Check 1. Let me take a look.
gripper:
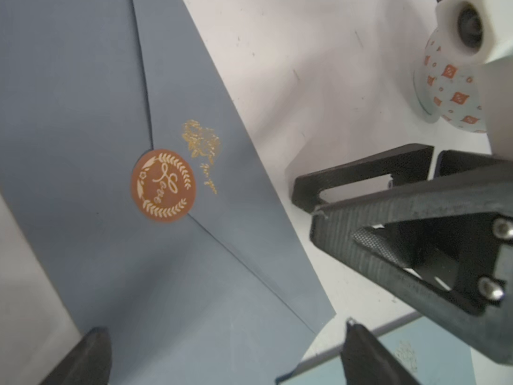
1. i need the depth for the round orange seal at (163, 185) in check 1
145 millimeters
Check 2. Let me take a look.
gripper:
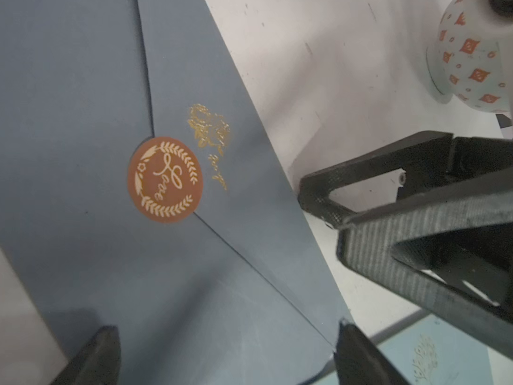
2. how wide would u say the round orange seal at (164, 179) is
31 millimeters
